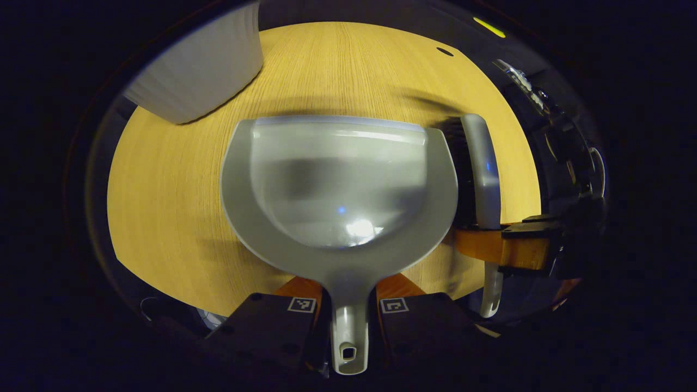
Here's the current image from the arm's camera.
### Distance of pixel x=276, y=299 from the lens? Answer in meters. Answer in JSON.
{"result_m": 0.071}

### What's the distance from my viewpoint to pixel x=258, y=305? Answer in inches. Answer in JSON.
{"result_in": 2.4}

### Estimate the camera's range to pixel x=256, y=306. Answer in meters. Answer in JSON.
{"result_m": 0.061}

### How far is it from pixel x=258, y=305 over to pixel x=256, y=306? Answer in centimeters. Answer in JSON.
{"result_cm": 0.1}

